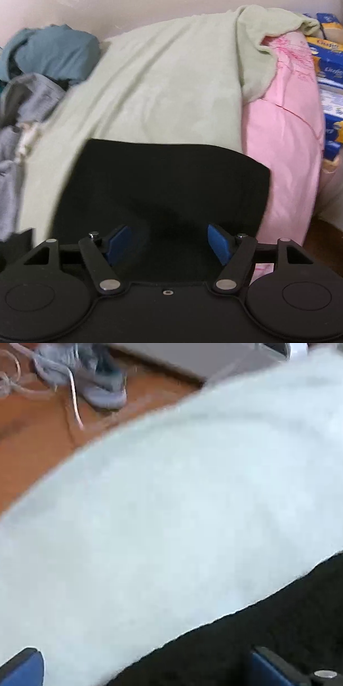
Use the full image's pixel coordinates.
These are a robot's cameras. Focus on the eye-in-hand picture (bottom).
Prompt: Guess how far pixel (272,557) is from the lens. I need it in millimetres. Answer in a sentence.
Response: The range from the camera to pixel (272,557) is 239mm.

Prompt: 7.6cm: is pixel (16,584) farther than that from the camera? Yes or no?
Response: yes

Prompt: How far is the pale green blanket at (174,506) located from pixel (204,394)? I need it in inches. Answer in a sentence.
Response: Pixel (204,394) lies at a distance from the pale green blanket at (174,506) of about 4.8in.

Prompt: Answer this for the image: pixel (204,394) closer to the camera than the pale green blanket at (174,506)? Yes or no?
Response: no

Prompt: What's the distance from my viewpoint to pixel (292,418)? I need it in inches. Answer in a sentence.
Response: Pixel (292,418) is at a depth of 12.7in.

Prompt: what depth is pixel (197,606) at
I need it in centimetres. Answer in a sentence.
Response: The estimated depth of pixel (197,606) from the camera is 20.3cm.

